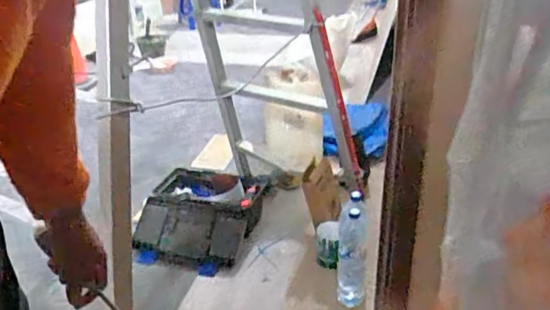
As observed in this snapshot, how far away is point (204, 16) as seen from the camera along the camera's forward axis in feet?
6.026

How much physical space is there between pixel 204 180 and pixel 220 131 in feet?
2.000

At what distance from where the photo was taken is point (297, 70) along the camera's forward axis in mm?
2217

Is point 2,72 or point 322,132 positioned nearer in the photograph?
point 2,72

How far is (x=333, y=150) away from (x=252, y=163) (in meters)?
0.344

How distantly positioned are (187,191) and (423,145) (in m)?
1.205

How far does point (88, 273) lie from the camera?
2.294 feet

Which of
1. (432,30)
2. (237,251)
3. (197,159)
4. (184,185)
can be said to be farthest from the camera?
(197,159)

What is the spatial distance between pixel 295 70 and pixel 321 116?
244 millimetres

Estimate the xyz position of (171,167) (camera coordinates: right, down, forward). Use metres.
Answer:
(-0.568, 0.071, 2.823)

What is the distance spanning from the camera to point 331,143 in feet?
7.085

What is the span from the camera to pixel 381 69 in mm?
2839

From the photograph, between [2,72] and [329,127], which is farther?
[329,127]

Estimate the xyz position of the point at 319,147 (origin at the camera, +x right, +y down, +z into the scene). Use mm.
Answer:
(179, -31, 2096)

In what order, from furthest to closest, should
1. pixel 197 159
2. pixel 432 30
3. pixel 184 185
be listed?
pixel 197 159, pixel 184 185, pixel 432 30

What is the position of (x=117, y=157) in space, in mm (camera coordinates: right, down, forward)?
(-299, 4, 983)

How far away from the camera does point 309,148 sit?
2076 mm

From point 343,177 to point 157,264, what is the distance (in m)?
0.740

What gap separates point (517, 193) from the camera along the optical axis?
1.055 ft

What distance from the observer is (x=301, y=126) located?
2107 millimetres

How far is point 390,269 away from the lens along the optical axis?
45.05 inches

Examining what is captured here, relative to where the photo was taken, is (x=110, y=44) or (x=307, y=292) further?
(x=307, y=292)

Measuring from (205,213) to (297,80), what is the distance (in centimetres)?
70.4
